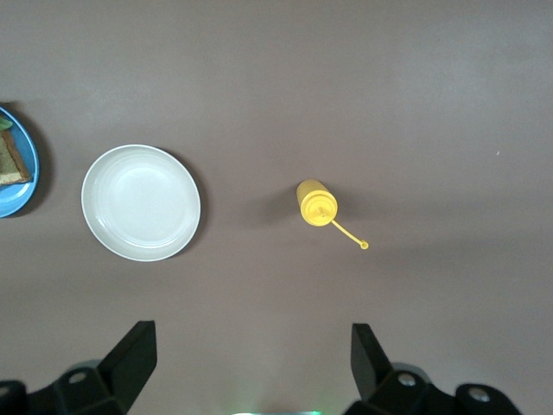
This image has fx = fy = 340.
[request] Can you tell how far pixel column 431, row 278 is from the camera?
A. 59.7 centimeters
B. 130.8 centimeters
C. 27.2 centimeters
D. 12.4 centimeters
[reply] A. 59.7 centimeters
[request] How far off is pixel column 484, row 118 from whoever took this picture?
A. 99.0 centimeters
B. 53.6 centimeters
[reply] B. 53.6 centimeters
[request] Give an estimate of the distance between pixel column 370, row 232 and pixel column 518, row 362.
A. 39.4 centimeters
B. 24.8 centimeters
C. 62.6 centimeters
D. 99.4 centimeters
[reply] A. 39.4 centimeters
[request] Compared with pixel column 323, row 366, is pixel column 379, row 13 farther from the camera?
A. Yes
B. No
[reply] B. No
